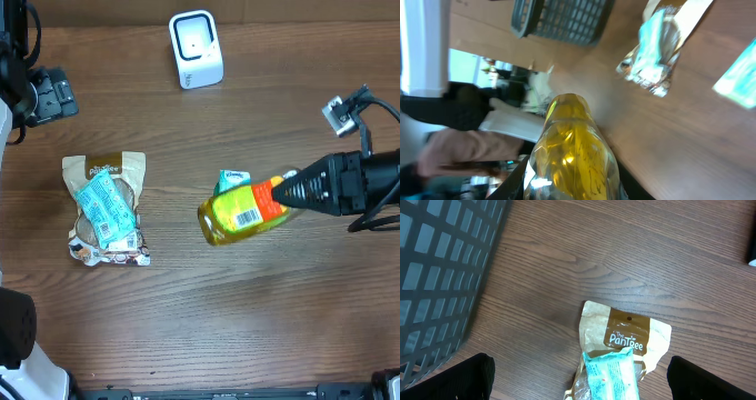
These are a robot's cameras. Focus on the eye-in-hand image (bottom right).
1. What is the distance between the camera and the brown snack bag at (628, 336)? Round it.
Roughly 0.28 m from the viewpoint.
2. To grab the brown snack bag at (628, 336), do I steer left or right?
Right, no doubt.
